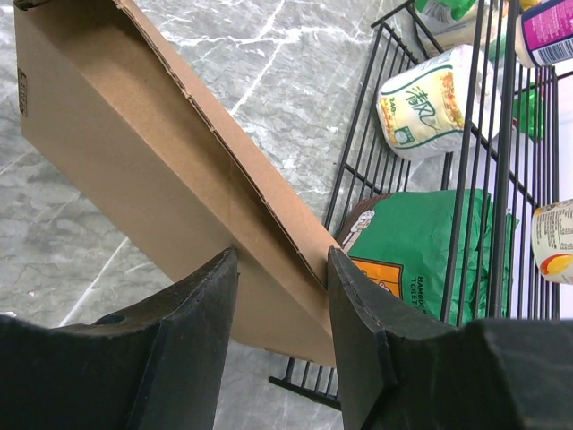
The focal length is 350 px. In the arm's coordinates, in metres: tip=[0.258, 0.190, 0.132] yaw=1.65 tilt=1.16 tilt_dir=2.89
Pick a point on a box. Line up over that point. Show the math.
Box: pixel (116, 109)
Where the gripper would land: (280, 256)
Error right in the image ≈ -0.067 m
Error up in the image ≈ 0.048 m
Image right, in the arm's axes = (cos(yaw), sin(yaw)) = (cos(1.65), sin(1.65)) = (-0.079, 0.997)
Image up, in the arm's axes = (-sin(yaw), cos(yaw)) = (-0.997, -0.079)
Move = error right × image right + error up × image up = -0.067 × (-0.079, 0.997) + 0.048 × (-0.997, -0.079) = (-0.043, -0.071) m
New position = tip + move = (0.258, 0.190) + (-0.043, -0.071) = (0.215, 0.119) m
Length of the move = √((-0.043)² + (-0.071)²) = 0.083 m
Lined up before the move (within 0.02 m)? 0.083 ≥ 0.02, so no
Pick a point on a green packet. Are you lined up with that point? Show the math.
Green packet: pixel (395, 236)
Where the gripper would land: (280, 256)
Error right in the image ≈ 0.138 m
Error up in the image ≈ 0.022 m
Image right, in the arm's axes = (cos(yaw), sin(yaw)) = (cos(1.65), sin(1.65)) = (-0.079, 0.997)
Image up, in the arm's axes = (-sin(yaw), cos(yaw)) = (-0.997, -0.079)
Move = error right × image right + error up × image up = 0.138 × (-0.079, 0.997) + 0.022 × (-0.997, -0.079) = (-0.033, 0.136) m
New position = tip + move = (0.258, 0.190) + (-0.033, 0.136) = (0.225, 0.326) m
Length of the move = √((-0.033)² + 0.136²) = 0.140 m
Lined up (within 0.02 m)? 0.140 ≥ 0.02, so no
